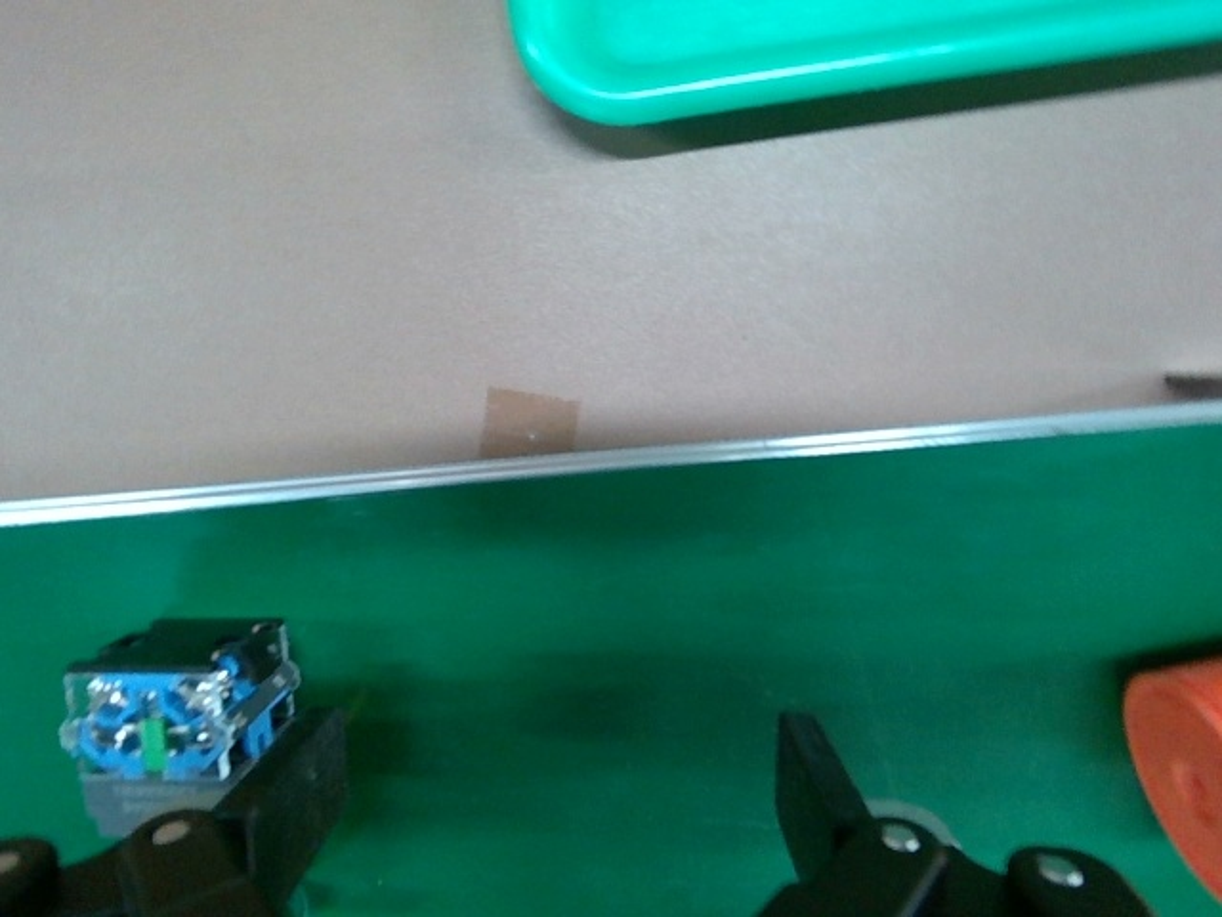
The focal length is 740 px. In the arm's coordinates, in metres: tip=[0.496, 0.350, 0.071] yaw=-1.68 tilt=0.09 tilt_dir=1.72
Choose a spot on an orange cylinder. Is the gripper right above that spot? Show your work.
Orange cylinder: at (1177, 763)
Spot straight below the gripper: (572, 713)
Offset right in the picture ~ 0.124 m
Offset up in the picture ~ 0.000 m
Picture right, in the arm's axes = (cos(yaw), sin(yaw)) = (cos(-1.68), sin(-1.68)) = (-0.109, -0.994)
Picture up, in the arm's axes = (-sin(yaw), cos(yaw)) = (0.994, -0.109)
Move = offset right * picture right + offset up * picture up = 0.124 * (-0.109, -0.994) + 0.000 * (0.994, -0.109) = (-0.014, -0.123) m
Goal = tip + move = (0.496, 0.350) + (-0.014, -0.123) = (0.482, 0.227) m
Length of the move = sqrt((-0.014)**2 + (-0.123)**2) = 0.124 m
Lined up (within 0.02 m)? 0.124 >= 0.02, so no
